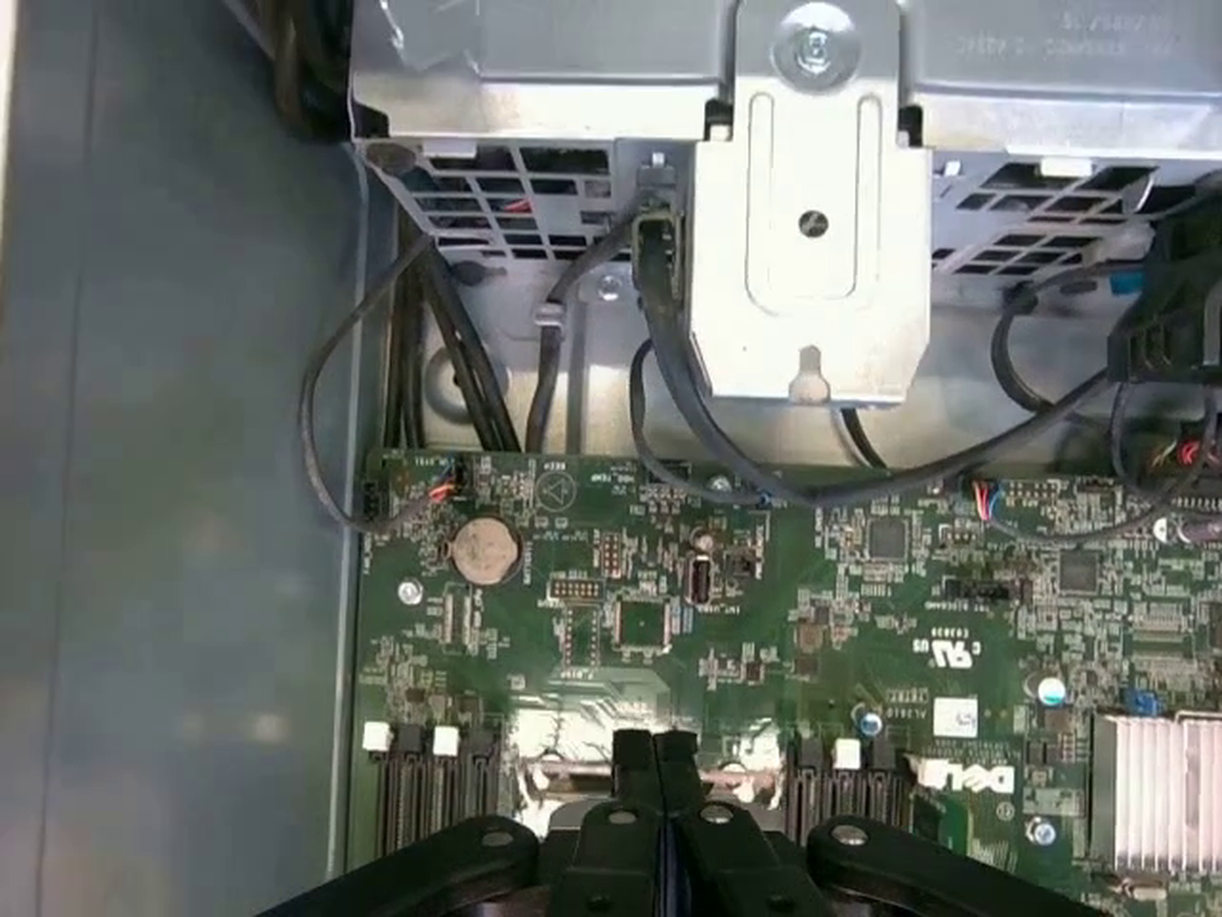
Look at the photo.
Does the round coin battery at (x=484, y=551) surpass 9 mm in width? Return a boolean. true
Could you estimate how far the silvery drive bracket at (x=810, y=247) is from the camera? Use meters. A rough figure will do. 0.15 m
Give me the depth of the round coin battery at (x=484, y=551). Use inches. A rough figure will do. 9 in
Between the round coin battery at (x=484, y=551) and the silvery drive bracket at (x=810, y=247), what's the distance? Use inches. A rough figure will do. 5 in
